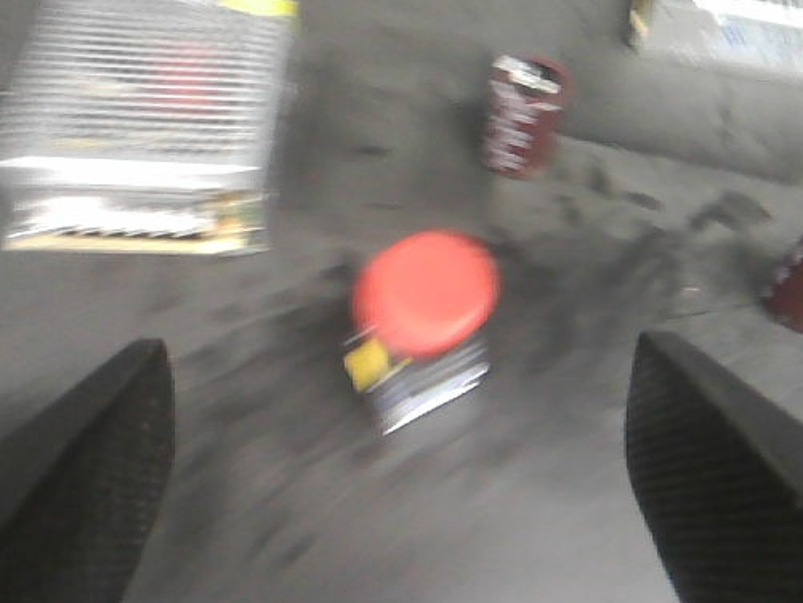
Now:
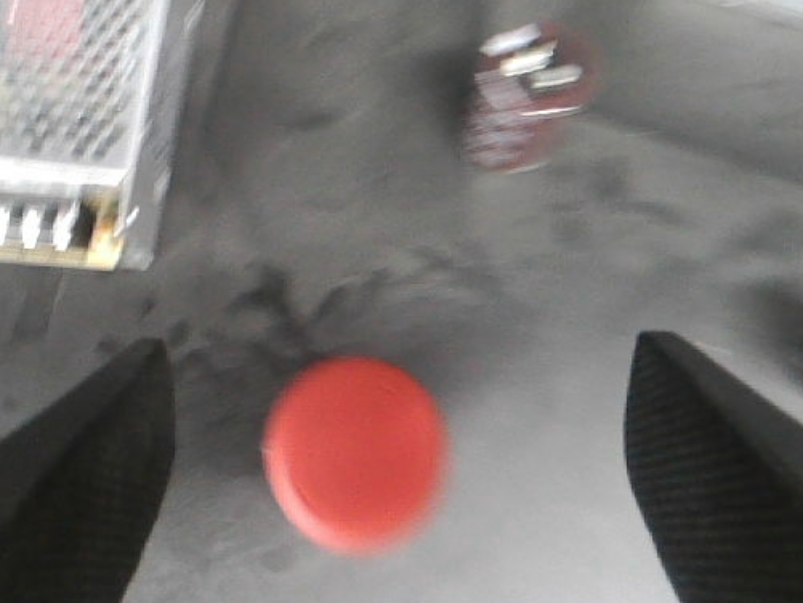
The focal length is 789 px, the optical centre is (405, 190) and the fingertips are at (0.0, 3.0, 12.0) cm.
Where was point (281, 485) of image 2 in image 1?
[386, 303]
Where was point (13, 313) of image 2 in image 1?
[165, 289]
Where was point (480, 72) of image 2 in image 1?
[489, 80]
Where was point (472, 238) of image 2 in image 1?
[496, 222]
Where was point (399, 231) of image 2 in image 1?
[441, 221]
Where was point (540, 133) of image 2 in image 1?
[539, 139]
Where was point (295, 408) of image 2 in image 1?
[389, 262]
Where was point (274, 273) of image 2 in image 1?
[351, 254]
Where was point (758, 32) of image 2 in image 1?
[703, 78]
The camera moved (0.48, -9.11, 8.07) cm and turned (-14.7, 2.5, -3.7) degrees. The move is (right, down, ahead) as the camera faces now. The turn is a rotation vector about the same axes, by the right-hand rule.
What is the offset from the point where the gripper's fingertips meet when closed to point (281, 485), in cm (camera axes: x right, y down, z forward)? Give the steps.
Match in image 1: (386, 303)
Lens distortion: small
With the camera's turn undone = (386, 303) rotated by (14.7, -2.5, 3.7) degrees = (351, 97)
Shift in y = 97 − 485 = -388 px
Pixels from centre = 97 − 190 = -93 px
Depth = (focal length × move down − pixels from centre × move ahead) ÷ shift = (789 × (-9.11) − (-93) × 8.07) ÷ (-388) = (-7187.79 − (-750.51)) ÷ (-388) = -6437.28 ÷ (-388) = 16.6 cm
Right of the camera = (x − centre x) × depth ÷ focal length = (281 − 405) × 16.6 ÷ 789 = -2.6 cm
Down from the camera = (y − centre y) × depth ÷ focal length = (485 − 190) × 16.6 ÷ 789 = 6.2 cm
Offset = (right, down, depth) − fingertips = (-2.6, 6.2, 16.6) − (0.0, 3.0, 12.0) = (-2.6, 3.2, 4.6) cm
Would closing now pinch that exact spot? no
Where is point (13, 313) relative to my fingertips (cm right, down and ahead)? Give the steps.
Match in image 1: (165, 289)
Lens distortion: small
With the camera's turn undone = (165, 289) rotated by (14.7, -2.5, 3.7) degrees = (126, 68)
Shift in y = 68 − 313 = -245 px
Pixels from centre = 68 − 190 = -122 px
Depth = (focal length × move down − pixels from centre × move ahead) ÷ shift = (789 × (-9.11) − (-122) × 8.07) ÷ (-245) = (-7187.79 − (-984.54)) ÷ (-245) = -6203.25 ÷ (-245) = 25.3 cm
Right of the camera = (x − centre x) × depth ÷ focal length = (13 − 405) × 25.3 ÷ 789 = -12.6 cm
Down from the camera = (y − centre y) × depth ÷ focal length = (313 − 190) × 25.3 ÷ 789 = 3.9 cm
Offset = (right, down, depth) − fingertips = (-12.6, 3.9, 25.3) − (0.0, 3.0, 12.0) = (-12.6, 0.9, 13.3) cm
Would closing now pinch that exact spot? no
